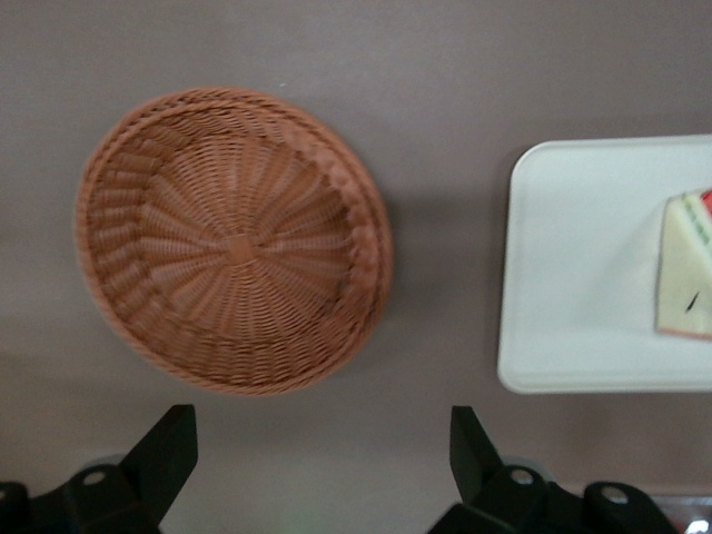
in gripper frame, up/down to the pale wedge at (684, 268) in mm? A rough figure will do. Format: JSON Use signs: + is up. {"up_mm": 12}
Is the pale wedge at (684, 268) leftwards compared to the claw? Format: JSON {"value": false}
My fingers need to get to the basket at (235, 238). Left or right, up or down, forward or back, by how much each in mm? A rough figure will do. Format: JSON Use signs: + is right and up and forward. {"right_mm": -110, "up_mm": 41, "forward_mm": 279}
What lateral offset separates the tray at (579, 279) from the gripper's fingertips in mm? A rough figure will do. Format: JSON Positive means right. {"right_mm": 239}
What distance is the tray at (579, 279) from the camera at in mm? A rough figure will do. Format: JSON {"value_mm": 440}
